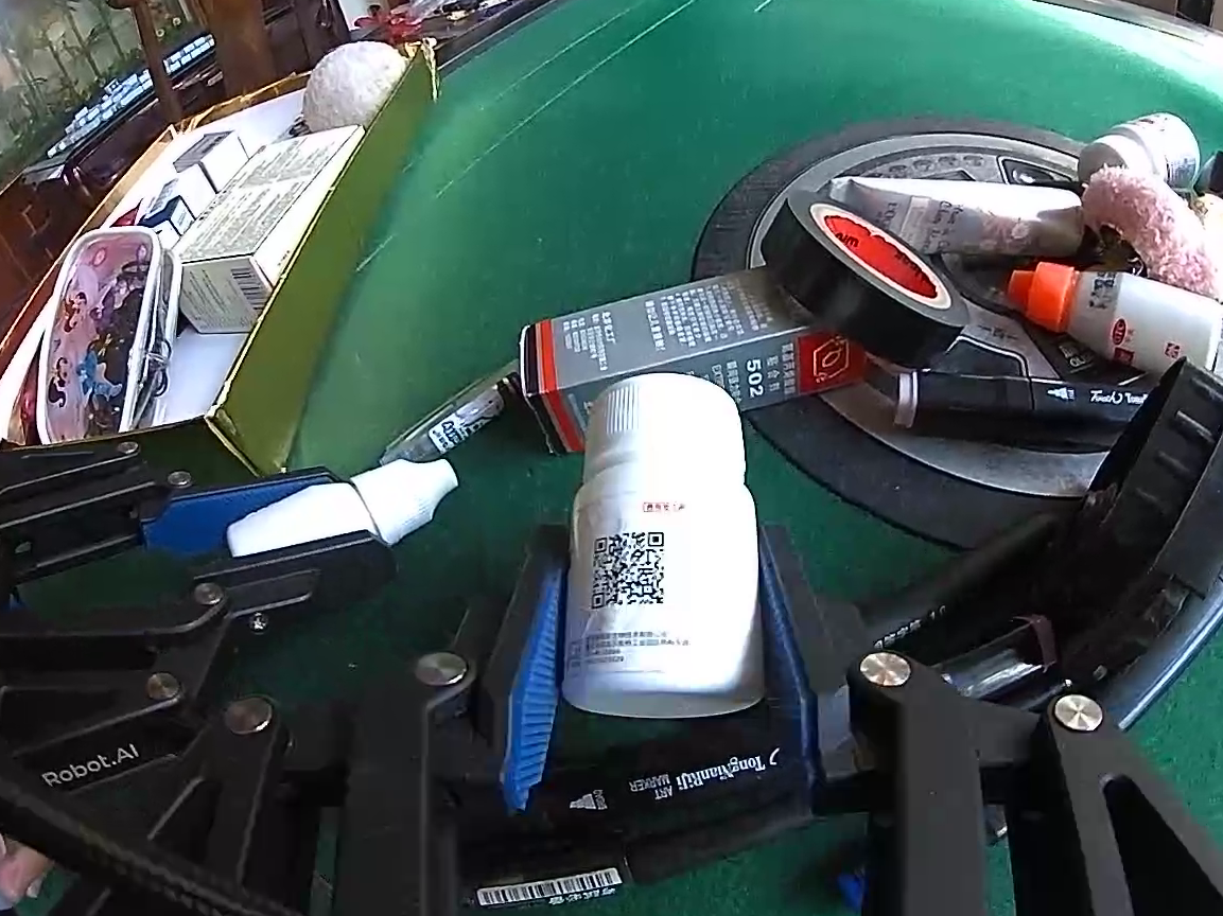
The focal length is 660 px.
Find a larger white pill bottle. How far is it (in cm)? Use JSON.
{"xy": [664, 632], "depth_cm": 8.9}
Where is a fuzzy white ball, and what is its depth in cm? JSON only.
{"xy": [357, 76], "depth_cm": 31.5}
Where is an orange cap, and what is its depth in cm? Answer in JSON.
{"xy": [1047, 287], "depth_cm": 17.1}
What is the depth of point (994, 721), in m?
0.069
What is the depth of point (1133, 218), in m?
0.154
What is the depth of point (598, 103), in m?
0.346
